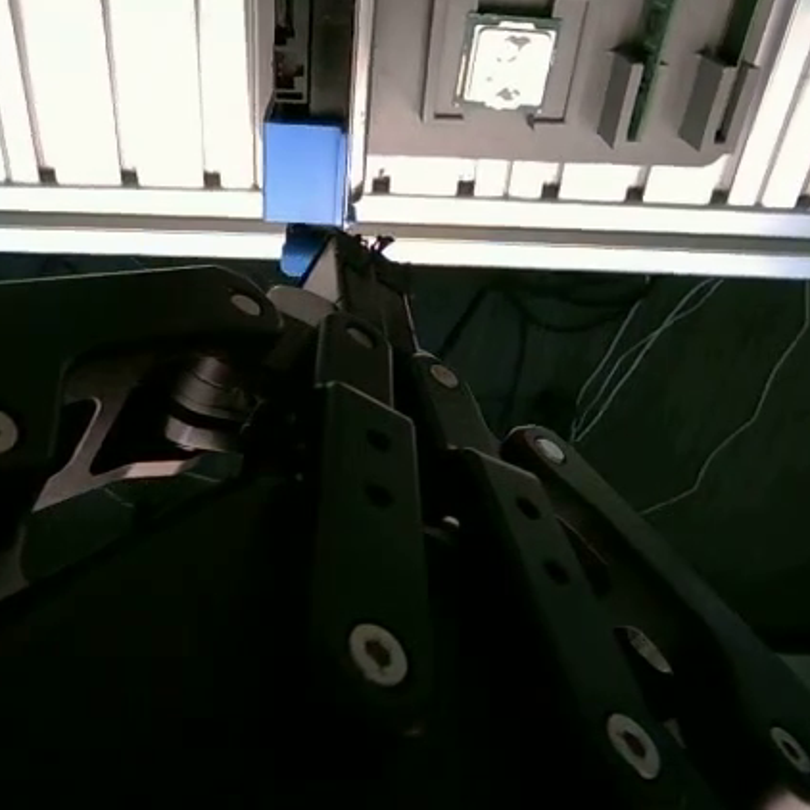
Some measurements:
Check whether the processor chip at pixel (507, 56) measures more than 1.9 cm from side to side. yes
